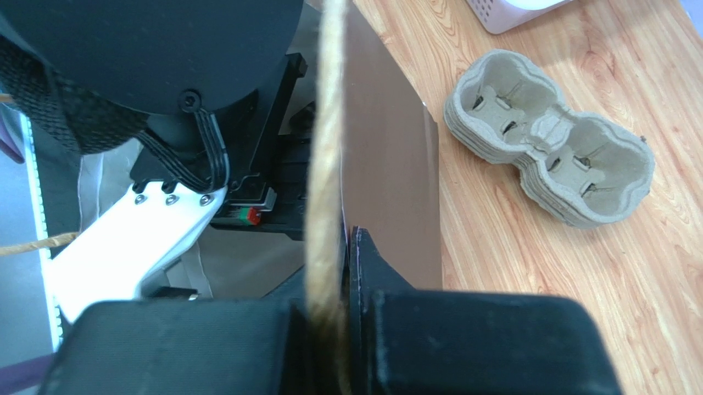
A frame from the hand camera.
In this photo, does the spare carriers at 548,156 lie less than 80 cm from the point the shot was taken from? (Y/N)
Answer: Y.
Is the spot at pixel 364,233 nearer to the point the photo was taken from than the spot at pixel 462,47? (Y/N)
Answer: Y.
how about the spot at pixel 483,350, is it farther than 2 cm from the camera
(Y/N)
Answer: Y.
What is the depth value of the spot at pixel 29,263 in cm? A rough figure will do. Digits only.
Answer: 39
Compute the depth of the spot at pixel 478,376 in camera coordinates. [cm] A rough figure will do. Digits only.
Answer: 3
